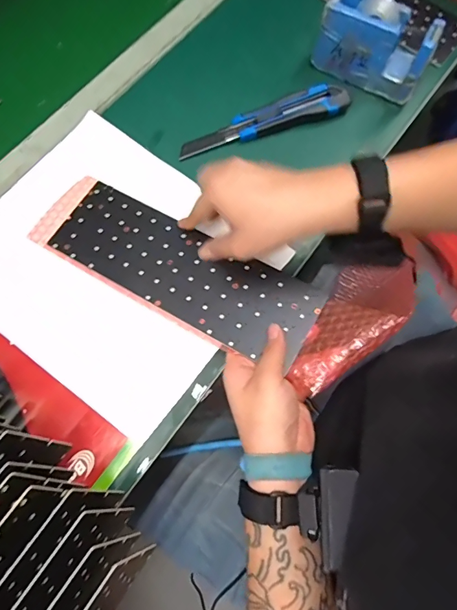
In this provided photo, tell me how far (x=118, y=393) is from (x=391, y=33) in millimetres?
477

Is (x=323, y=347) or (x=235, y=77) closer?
(x=323, y=347)

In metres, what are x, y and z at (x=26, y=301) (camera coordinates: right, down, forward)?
(-0.206, -0.004, 0.412)

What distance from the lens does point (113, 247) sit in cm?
42.3

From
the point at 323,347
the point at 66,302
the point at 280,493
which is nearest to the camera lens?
the point at 280,493

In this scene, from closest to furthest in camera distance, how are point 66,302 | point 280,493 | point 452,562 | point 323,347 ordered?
1. point 452,562
2. point 280,493
3. point 323,347
4. point 66,302

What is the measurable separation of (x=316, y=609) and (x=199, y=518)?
202 mm

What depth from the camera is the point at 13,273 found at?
0.420 metres

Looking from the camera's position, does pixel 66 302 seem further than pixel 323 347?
Yes

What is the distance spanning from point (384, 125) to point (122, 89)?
32.9cm

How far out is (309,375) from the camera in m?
0.365

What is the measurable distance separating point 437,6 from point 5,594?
788 mm

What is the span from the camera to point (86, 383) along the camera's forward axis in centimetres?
38.8

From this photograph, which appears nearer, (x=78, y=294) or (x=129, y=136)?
(x=78, y=294)

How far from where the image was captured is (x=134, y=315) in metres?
0.400

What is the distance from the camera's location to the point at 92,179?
454 millimetres

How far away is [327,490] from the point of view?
303 millimetres

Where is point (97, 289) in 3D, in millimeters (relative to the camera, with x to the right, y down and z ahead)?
(-133, -16, 410)

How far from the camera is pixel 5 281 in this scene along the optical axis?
0.417 m

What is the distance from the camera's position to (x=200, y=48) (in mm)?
522

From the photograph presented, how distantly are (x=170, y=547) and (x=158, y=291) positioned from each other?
0.337m

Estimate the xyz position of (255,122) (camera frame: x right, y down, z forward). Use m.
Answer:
(0.031, -0.214, 0.471)

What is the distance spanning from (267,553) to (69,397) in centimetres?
22.1
